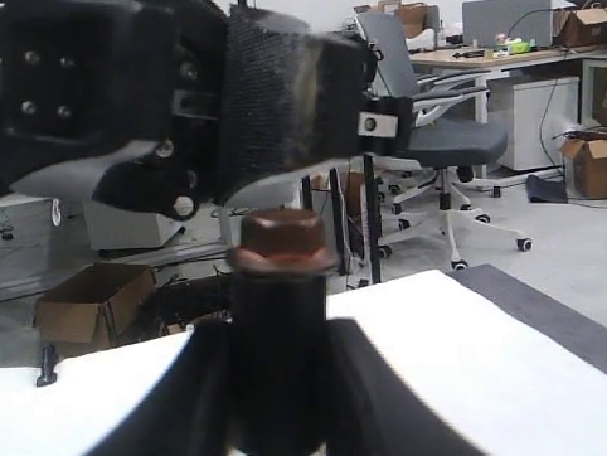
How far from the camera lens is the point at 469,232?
2.845m

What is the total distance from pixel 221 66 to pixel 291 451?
0.117 m

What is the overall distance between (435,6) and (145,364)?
12.041 feet

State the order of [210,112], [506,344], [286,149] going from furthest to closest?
1. [506,344]
2. [210,112]
3. [286,149]

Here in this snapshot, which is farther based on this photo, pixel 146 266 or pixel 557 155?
pixel 557 155

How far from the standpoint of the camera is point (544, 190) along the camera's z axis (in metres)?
3.232

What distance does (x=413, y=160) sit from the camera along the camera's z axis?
246.7 cm

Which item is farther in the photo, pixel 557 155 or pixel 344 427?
pixel 557 155

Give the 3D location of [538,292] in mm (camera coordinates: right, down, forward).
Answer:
(287, 79, 780)

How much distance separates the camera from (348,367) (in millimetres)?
98

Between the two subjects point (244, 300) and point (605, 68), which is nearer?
point (244, 300)

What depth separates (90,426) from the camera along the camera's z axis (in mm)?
603

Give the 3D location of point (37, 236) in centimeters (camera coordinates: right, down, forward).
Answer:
(-146.0, 4.5, 335.6)

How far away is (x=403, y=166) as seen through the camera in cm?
251.7

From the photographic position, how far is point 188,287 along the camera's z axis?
84.21 inches

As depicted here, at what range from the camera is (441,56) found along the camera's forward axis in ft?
11.700

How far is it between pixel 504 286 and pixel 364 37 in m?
1.778

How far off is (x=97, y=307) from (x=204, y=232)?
4.001ft

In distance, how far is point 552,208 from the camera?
9.969 ft

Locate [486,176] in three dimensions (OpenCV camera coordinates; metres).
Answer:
(0.990, -0.278, 3.391)

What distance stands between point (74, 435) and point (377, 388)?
1.888ft

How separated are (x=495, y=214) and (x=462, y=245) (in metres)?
0.414

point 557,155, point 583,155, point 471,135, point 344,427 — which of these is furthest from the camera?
point 557,155
